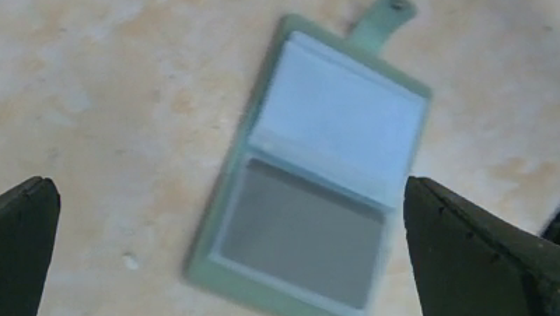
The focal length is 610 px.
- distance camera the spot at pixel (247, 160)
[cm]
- 32.3 cm
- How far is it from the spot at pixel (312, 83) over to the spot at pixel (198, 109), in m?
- 0.067 m
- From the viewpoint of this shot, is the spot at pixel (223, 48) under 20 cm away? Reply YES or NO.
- NO
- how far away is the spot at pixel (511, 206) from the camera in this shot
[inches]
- 15.5 in
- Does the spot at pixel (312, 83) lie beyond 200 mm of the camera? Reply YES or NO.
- YES
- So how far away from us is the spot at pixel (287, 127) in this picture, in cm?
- 33.3 cm
